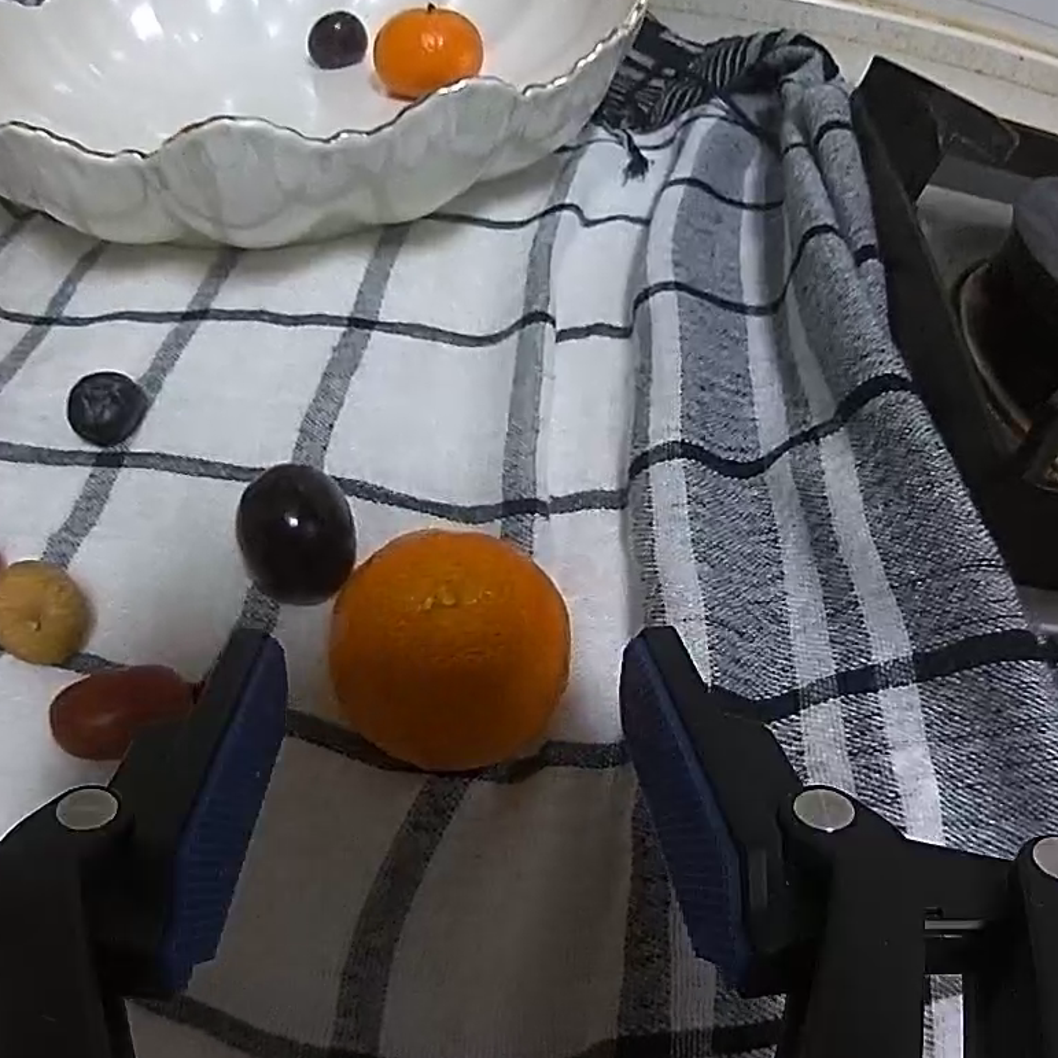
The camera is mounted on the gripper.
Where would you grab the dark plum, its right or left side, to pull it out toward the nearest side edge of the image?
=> left
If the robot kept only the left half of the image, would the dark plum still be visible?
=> yes
